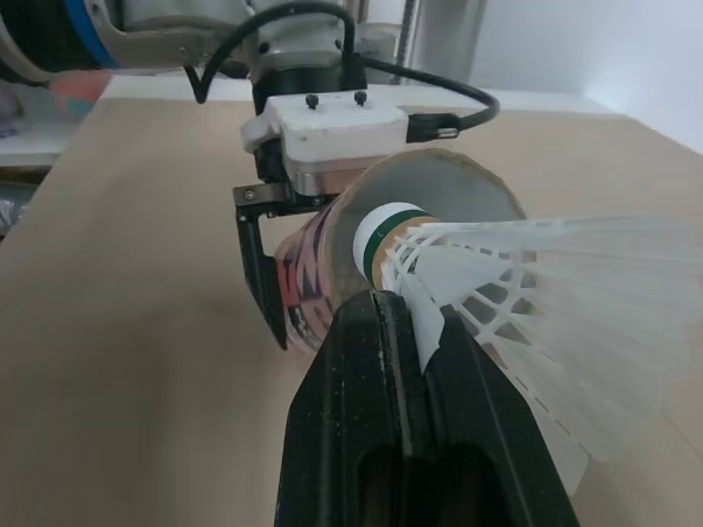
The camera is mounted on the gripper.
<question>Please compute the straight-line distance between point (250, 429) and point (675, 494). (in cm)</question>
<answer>around 19.5 cm</answer>
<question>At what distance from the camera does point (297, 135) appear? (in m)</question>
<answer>around 0.162 m</answer>
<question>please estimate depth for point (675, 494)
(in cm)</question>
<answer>around 20.9 cm</answer>
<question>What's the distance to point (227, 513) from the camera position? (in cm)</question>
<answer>around 17.5 cm</answer>
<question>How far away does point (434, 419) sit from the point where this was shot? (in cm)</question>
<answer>around 6.1 cm</answer>
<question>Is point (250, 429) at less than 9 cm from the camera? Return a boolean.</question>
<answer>false</answer>
